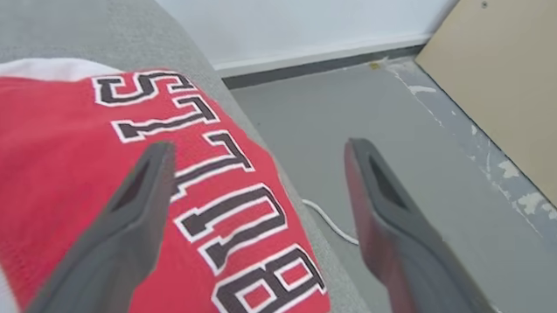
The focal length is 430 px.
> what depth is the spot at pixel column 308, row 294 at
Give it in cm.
From the viewpoint of this photo, the spot at pixel column 308, row 294 is 19.6cm away.
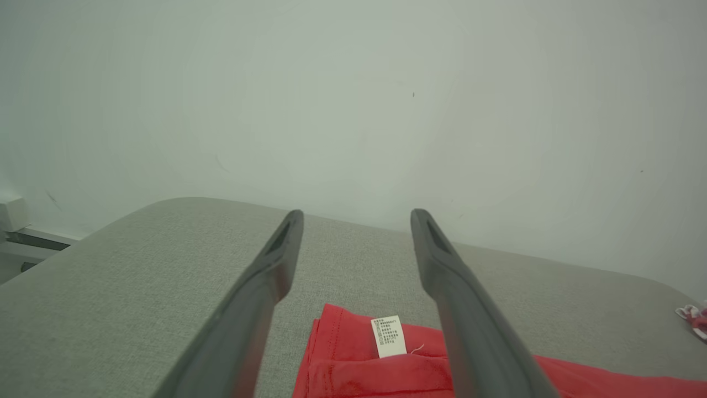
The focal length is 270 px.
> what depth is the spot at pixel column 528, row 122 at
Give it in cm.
From the viewpoint of this photo, the spot at pixel column 528, row 122 is 55.4cm away.
